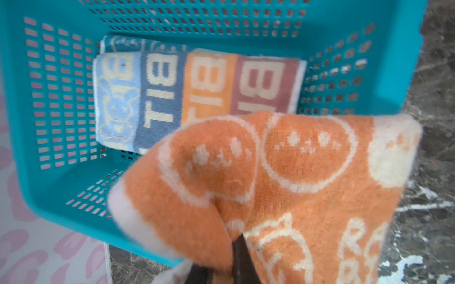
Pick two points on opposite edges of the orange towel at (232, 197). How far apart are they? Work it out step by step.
Physical span ≈ 15.2 cm
Edges: (109, 195), (398, 200)
Span in the image = √((398 - 109)² + (200 - 195)²) = 289 px
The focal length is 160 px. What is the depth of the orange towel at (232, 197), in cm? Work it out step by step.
Depth = focal length · physical span / span in the image = 160 · 15.2 / 289 = 8.4 cm
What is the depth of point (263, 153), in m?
0.085
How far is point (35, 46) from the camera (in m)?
0.180
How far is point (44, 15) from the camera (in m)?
0.181
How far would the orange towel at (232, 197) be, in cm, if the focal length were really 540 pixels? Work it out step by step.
Depth = focal length · physical span / span in the image = 540 · 15.2 / 289 = 28.4 cm
